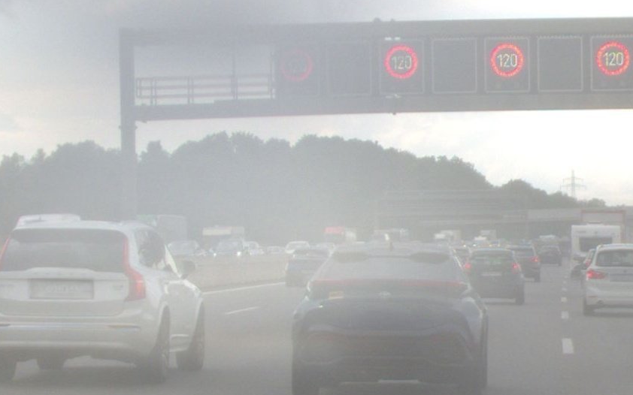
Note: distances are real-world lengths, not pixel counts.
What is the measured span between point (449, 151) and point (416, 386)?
210cm

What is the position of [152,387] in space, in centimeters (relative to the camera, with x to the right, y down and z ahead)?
(-162, 188, 2565)

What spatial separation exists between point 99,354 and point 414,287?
4.08 meters

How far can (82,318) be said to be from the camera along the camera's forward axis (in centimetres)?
2556

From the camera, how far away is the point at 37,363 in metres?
25.7

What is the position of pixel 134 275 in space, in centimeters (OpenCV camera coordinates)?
(-181, 77, 2569)

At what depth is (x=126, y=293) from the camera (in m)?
25.6

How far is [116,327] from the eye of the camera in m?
25.6

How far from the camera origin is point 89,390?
25535 mm

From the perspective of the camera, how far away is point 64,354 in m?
25.5

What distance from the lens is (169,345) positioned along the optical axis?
87.1 ft

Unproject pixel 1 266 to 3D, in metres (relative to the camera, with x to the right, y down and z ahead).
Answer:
(-3.12, 0.68, 25.69)

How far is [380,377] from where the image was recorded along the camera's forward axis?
22826mm

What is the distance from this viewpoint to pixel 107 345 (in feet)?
84.0
